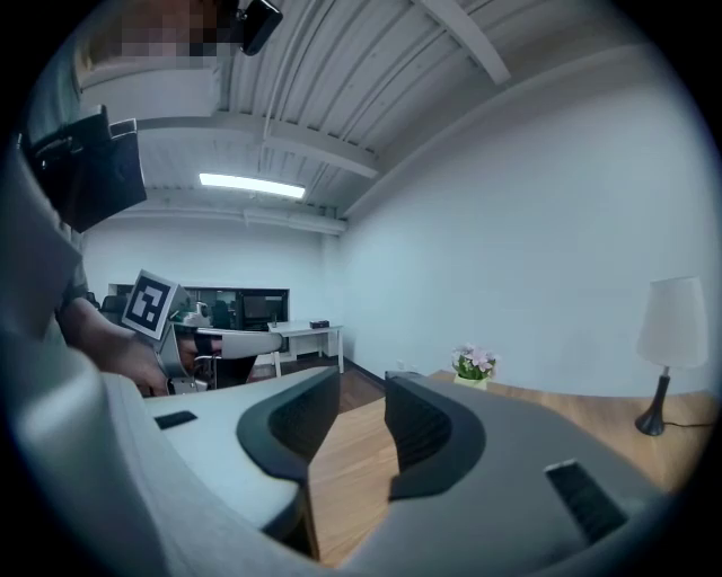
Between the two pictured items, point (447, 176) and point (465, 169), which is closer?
point (465, 169)

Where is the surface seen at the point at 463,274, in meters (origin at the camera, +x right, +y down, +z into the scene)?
(0.783, -0.073, 1.211)

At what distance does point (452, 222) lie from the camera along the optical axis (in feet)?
4.141

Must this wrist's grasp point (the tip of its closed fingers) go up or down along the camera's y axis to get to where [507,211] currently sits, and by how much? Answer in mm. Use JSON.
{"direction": "up", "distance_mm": 543}

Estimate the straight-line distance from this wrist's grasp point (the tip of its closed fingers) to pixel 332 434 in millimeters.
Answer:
446

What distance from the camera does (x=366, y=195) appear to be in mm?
2182

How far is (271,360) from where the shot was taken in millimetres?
2685

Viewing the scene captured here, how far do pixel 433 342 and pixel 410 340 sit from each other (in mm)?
292

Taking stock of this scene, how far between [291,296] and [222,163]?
7.836 ft

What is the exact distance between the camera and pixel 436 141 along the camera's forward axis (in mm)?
1236

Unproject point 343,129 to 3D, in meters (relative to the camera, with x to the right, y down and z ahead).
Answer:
(-0.203, -1.690, 1.476)

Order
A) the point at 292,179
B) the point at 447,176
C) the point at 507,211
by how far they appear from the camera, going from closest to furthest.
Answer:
the point at 507,211
the point at 447,176
the point at 292,179

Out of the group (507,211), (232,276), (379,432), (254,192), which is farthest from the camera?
(232,276)

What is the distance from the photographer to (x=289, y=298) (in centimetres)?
298.1

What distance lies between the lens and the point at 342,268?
2.968 meters

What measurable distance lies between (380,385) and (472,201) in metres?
2.275

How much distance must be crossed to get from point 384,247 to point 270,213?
5.662ft

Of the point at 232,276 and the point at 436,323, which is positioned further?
the point at 232,276

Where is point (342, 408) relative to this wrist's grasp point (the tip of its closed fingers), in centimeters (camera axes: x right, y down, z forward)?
(-20.4, 128.3, 147.4)

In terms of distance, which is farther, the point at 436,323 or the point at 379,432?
the point at 436,323

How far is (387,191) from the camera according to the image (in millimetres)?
1939

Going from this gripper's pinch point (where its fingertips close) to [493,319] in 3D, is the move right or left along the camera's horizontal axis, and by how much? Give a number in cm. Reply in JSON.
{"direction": "right", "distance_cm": 92.1}

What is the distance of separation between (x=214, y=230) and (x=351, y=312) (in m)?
2.765

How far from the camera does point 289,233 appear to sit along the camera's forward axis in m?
3.015

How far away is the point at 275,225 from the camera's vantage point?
2.889 m

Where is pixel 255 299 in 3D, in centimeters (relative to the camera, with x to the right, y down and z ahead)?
(-199.8, 29.0, 289.2)

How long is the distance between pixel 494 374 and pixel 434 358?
1.033m
